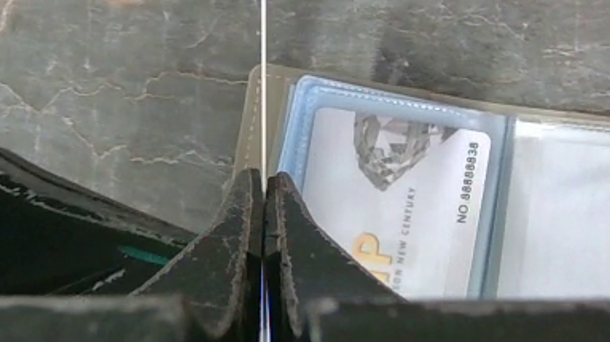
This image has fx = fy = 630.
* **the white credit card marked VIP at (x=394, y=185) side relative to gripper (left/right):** right
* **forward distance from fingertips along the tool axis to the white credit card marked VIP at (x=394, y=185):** 0.024 m
